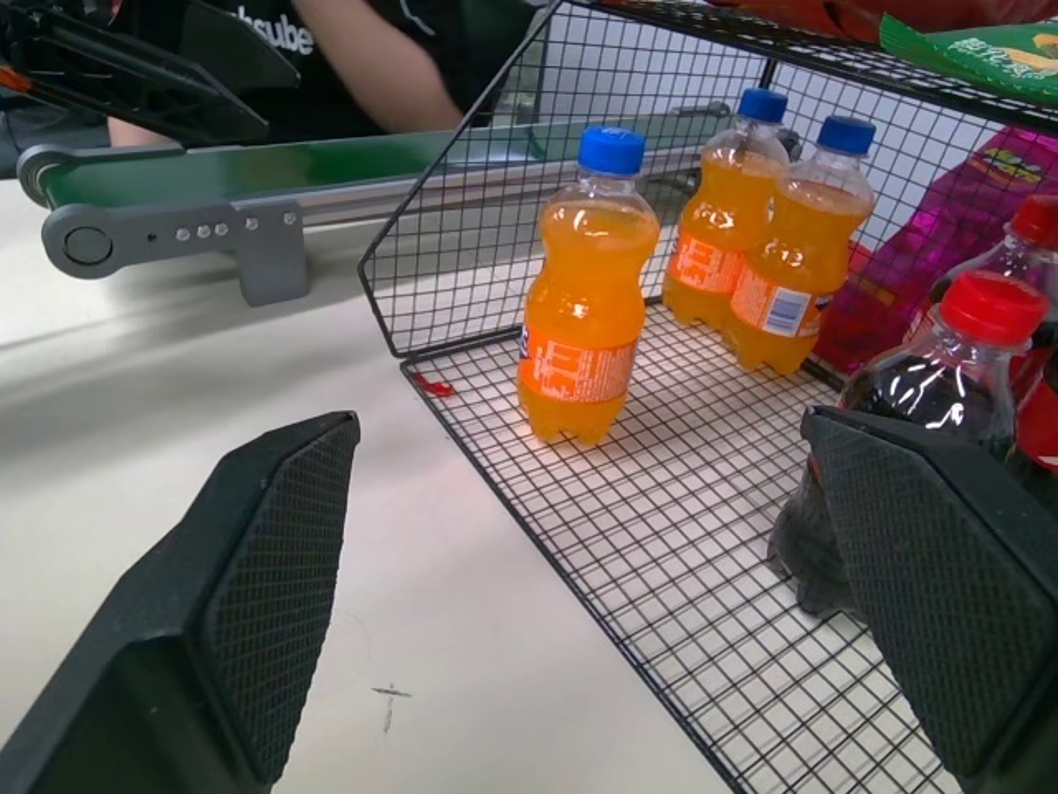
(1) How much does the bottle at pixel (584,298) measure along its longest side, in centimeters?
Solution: 16.1 centimeters.
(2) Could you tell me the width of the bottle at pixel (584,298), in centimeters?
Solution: 5.2 centimeters.
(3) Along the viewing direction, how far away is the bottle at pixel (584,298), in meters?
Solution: 0.313 meters.
